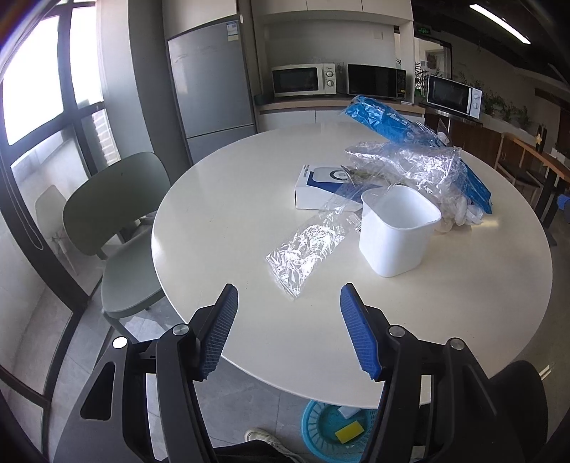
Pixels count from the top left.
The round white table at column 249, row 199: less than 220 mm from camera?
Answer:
nope
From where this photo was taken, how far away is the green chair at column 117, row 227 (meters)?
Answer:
0.707 m
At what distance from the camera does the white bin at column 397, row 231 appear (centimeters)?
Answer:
14.3 cm
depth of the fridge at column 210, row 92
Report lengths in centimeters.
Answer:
111.4 cm
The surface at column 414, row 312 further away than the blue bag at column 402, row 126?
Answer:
nope
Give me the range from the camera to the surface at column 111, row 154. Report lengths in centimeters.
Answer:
119.0 cm
